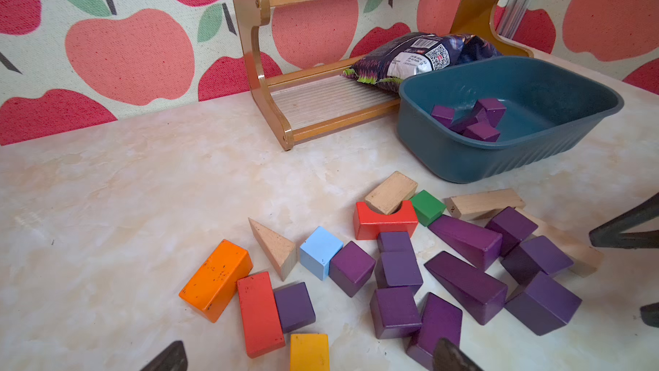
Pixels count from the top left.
Would moving the barcode leftward in the camera view bring it horizontally closer to the yellow block at x=309, y=367?
Answer:
yes
If a flash went off at the camera, which object would its light reach first, the yellow block at x=309, y=367 or the barcode?
Answer:
the yellow block
After rotating the photo 90 degrees clockwise, is the yellow block at x=309, y=367 higher or lower than the barcode?
Answer:
higher
